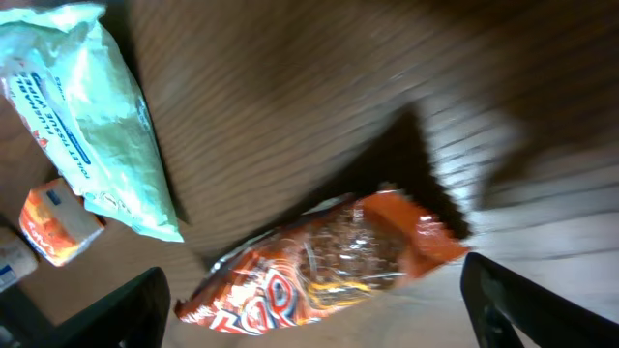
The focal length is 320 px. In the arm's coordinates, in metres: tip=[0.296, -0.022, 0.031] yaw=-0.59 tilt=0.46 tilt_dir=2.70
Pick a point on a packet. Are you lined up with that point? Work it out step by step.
Packet: at (364, 246)
Where the gripper would land: (331, 246)
Error right in the picture ~ 0.011 m
Error up in the picture ~ 0.004 m
Picture right, in the arm's axes = (cos(yaw), sin(yaw)) = (cos(-0.59), sin(-0.59)) = (0.831, -0.556)
Picture up, in the arm's axes = (-sin(yaw), cos(yaw)) = (0.556, 0.831)
Move = error right * picture right + error up * picture up = 0.011 * (0.831, -0.556) + 0.004 * (0.556, 0.831) = (0.011, -0.003) m
Target = tip + move = (0.296, -0.022) + (0.011, -0.003) = (0.307, -0.025) m
Length of the move = sqrt(0.011**2 + (-0.003)**2) = 0.011 m
Lined up (within 0.02 m)? 0.011 < 0.02, so yes
